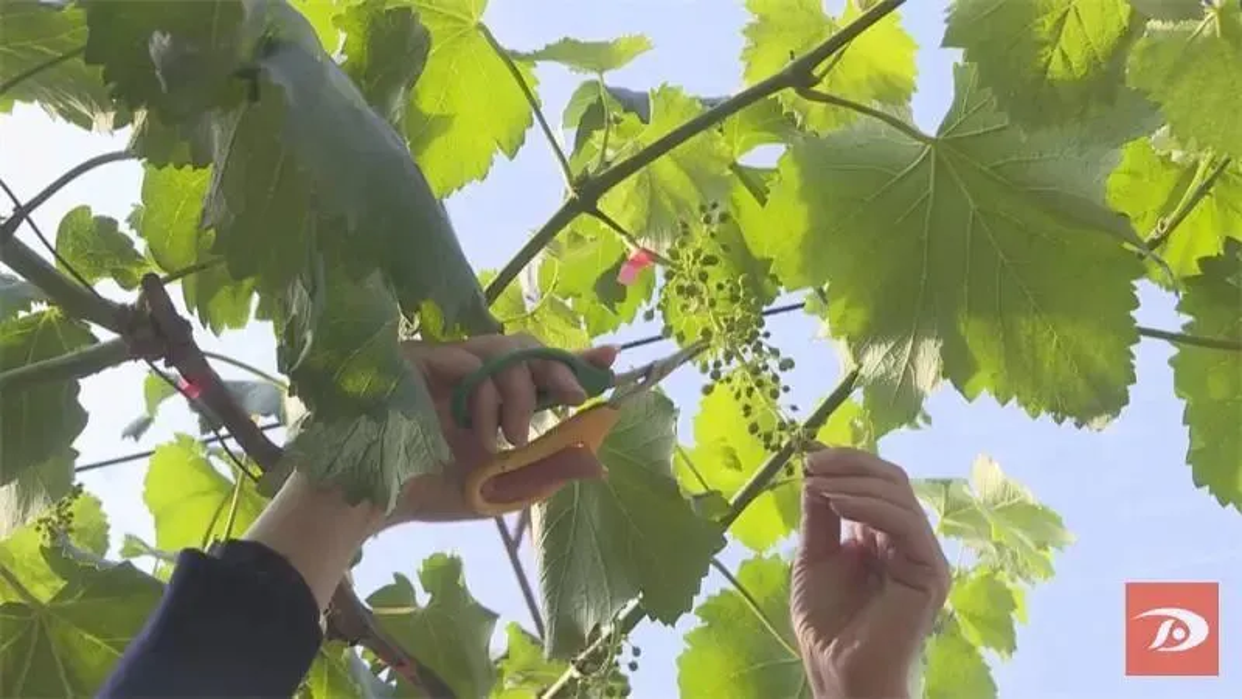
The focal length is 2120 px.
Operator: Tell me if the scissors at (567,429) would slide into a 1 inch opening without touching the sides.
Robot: No
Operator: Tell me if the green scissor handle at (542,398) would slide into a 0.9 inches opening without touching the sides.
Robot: No
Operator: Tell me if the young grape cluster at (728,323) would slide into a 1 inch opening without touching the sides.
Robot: No
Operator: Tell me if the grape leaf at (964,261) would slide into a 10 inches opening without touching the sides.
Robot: Yes
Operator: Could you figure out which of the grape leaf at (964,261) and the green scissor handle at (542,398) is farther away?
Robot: The grape leaf
